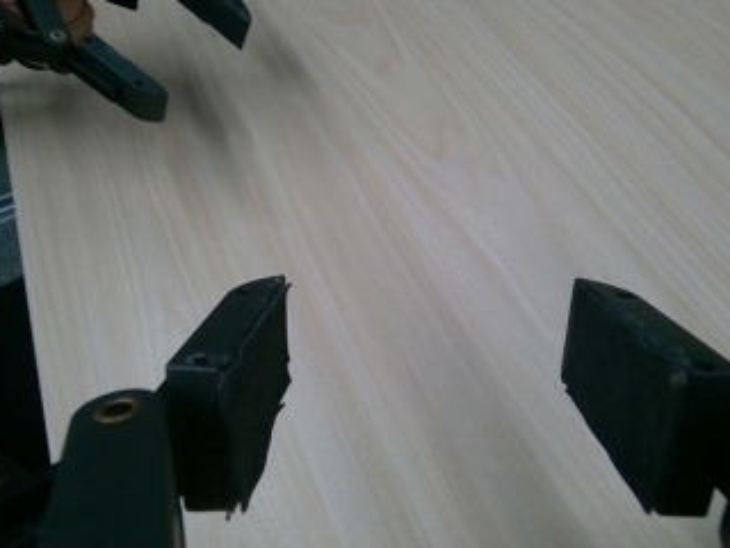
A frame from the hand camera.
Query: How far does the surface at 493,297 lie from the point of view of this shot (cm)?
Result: 23.6 centimetres, roughly.
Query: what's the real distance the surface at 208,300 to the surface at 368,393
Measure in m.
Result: Best guess: 0.097 metres.
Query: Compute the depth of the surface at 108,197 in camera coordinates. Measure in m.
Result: Its depth is about 0.300 metres.
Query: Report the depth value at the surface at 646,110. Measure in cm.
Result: Looks like 27.6 centimetres.
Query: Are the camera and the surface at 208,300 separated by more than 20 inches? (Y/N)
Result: N
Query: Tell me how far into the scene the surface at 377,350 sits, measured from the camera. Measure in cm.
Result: Depth: 23.2 centimetres.
